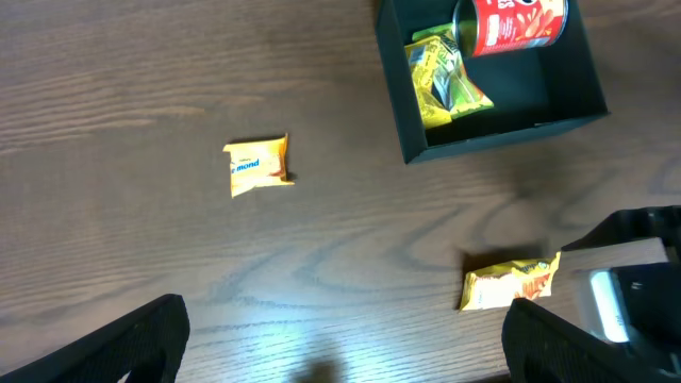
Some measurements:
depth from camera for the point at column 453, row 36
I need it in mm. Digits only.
418
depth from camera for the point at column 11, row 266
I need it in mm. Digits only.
392
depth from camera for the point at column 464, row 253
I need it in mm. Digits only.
409
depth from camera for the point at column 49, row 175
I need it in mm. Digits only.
402
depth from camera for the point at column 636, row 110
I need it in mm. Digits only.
431
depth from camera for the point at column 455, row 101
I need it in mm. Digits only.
391
